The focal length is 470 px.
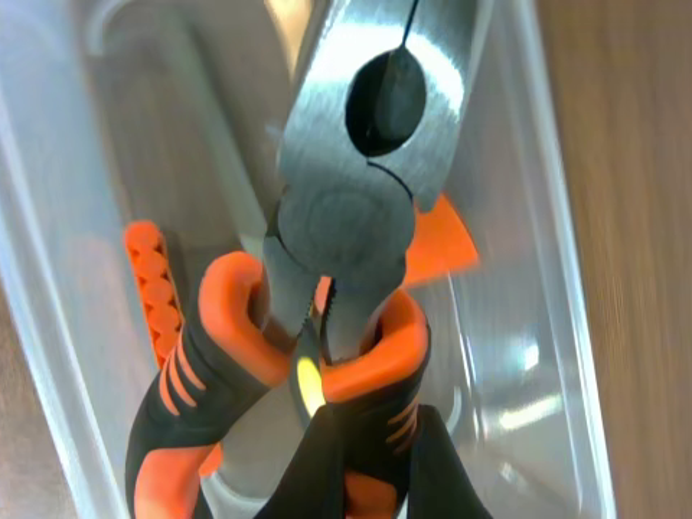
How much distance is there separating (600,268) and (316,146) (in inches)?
11.84

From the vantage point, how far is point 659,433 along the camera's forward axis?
1.066 feet

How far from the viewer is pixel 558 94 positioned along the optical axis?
11.57 inches

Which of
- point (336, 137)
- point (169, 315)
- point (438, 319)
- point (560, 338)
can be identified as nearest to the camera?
point (336, 137)

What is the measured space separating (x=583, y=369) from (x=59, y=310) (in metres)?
0.312

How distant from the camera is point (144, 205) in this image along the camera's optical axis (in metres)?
0.241

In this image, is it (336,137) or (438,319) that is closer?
(336,137)

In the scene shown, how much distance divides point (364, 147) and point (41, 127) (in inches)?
8.87

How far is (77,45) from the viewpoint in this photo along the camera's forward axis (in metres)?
0.231

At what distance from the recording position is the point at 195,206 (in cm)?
24.6

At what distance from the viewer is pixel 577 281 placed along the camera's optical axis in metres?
0.303

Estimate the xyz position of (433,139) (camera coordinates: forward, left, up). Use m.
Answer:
(0.063, -0.012, 0.016)

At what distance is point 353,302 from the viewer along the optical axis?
0.073 meters

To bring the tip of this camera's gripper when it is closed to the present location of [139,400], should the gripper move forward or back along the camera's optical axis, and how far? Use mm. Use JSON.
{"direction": "forward", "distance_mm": 150}

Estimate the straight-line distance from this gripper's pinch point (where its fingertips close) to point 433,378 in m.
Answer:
0.195

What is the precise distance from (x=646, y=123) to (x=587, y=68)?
0.060m

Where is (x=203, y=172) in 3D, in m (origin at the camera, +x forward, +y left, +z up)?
(0.246, 0.073, 0.045)

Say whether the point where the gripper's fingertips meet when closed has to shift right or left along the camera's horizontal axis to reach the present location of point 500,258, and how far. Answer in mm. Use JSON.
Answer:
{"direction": "right", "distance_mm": 92}

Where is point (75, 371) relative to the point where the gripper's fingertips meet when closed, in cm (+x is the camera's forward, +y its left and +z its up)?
(14.2, 13.8, -2.0)

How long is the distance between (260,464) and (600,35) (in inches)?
13.49

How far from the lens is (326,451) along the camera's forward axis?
0.072 metres

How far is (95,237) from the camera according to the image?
0.237 meters

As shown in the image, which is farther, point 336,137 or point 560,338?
point 560,338

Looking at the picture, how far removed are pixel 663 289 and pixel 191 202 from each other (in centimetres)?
32.0

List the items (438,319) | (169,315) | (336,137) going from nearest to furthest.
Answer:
(336,137)
(169,315)
(438,319)

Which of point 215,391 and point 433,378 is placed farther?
point 433,378

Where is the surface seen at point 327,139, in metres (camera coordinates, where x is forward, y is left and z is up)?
(0.065, 0.002, 0.017)
